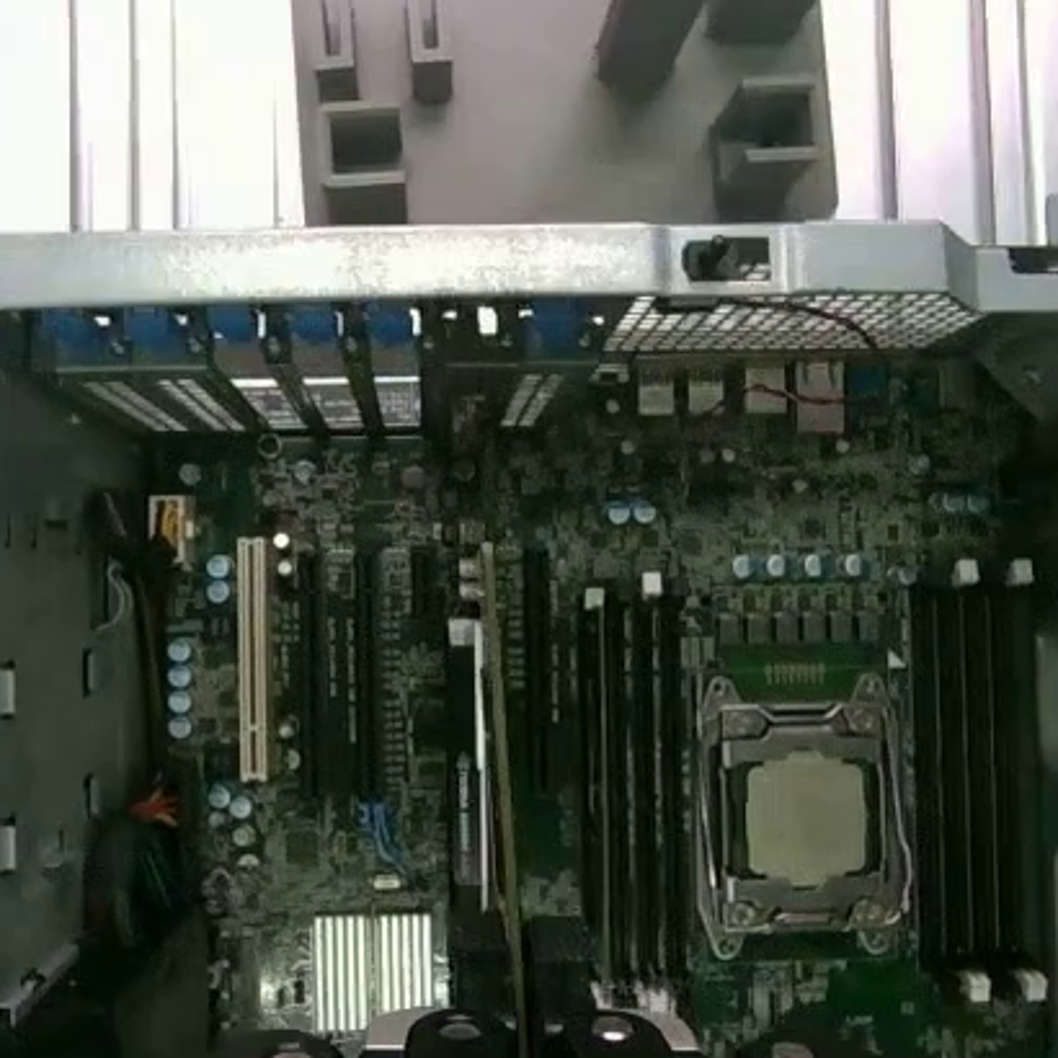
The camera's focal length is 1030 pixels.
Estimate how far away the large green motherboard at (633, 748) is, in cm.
37.9
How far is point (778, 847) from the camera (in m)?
0.369
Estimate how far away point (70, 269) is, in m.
0.225
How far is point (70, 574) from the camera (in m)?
0.302
